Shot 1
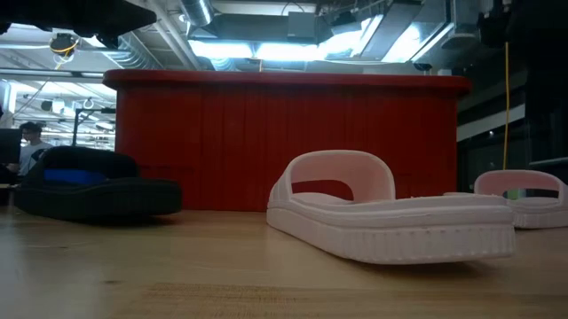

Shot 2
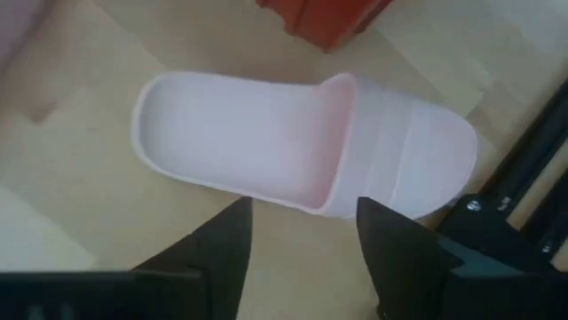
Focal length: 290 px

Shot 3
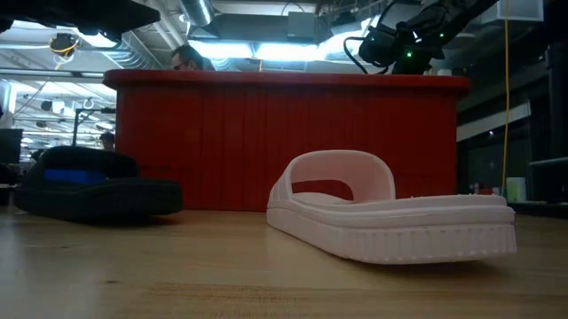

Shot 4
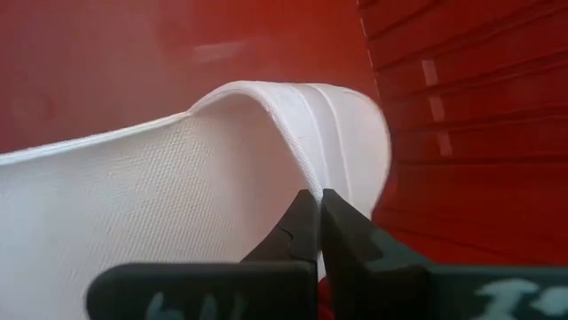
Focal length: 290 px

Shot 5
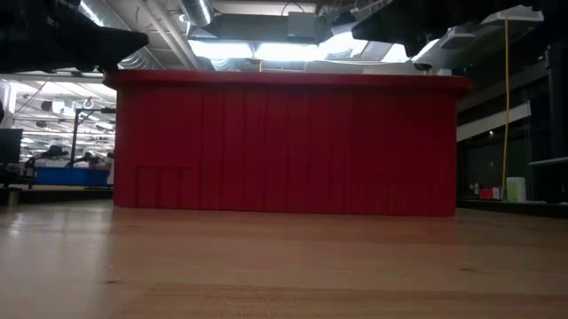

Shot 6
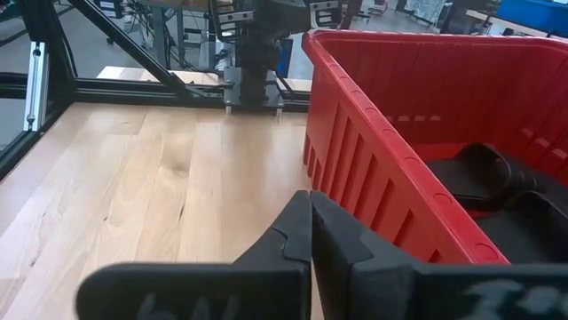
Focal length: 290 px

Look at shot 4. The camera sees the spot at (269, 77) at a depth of 0.244 m.
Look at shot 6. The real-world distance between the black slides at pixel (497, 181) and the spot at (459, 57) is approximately 0.208 m.
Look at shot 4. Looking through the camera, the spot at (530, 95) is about 0.198 m away.
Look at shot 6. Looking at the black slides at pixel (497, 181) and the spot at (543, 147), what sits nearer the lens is the black slides at pixel (497, 181).
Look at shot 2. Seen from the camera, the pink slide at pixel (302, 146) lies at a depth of 0.224 m.
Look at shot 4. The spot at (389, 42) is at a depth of 0.277 m.
